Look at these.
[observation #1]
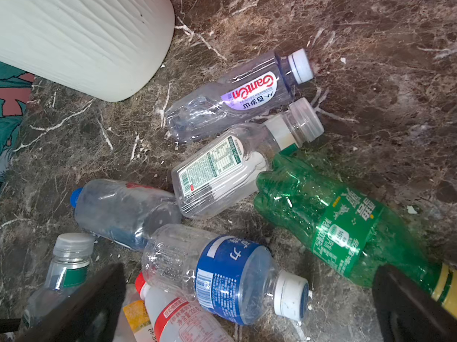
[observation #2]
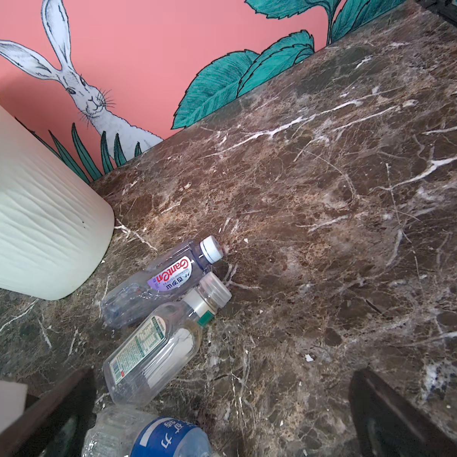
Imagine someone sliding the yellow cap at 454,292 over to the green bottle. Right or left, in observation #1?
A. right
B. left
B.
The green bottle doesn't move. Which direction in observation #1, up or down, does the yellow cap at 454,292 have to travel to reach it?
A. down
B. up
B.
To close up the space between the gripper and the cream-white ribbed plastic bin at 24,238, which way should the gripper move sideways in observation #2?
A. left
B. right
A.
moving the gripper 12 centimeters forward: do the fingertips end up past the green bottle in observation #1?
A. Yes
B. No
A.
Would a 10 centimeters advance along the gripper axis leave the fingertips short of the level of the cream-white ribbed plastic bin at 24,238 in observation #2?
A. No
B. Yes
B.
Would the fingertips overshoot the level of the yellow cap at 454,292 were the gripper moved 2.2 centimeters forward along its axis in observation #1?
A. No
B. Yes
A.
